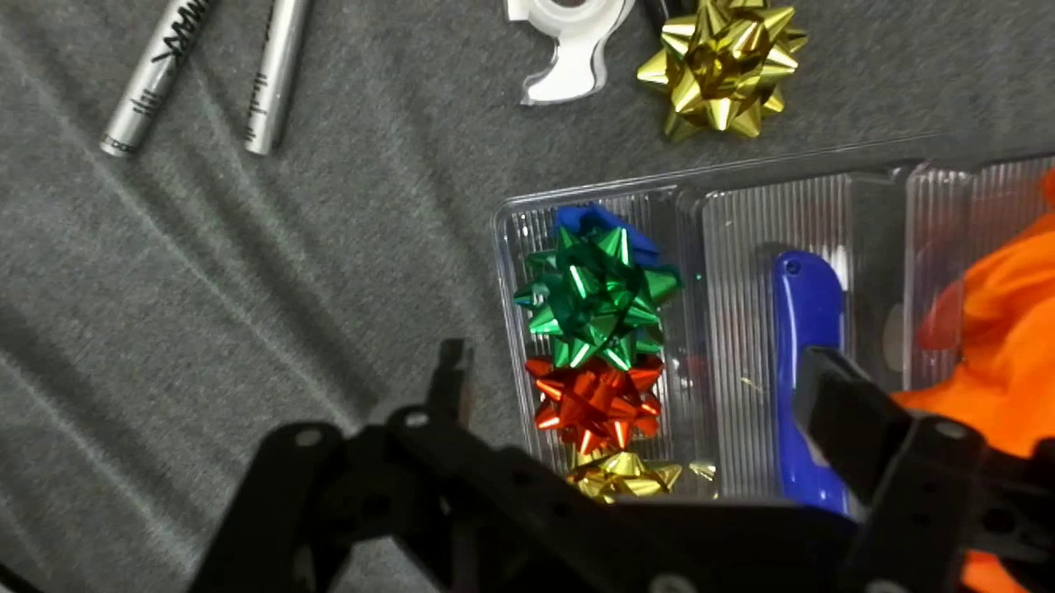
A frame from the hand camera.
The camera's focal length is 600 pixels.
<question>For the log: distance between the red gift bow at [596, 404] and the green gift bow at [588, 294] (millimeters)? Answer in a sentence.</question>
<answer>Taking depth into account, the red gift bow at [596, 404] and the green gift bow at [588, 294] are 57 millimeters apart.</answer>
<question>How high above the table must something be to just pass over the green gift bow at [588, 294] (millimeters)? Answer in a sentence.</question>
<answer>Measured up from the table, the highest point of the green gift bow at [588, 294] is at 36 millimeters.</answer>
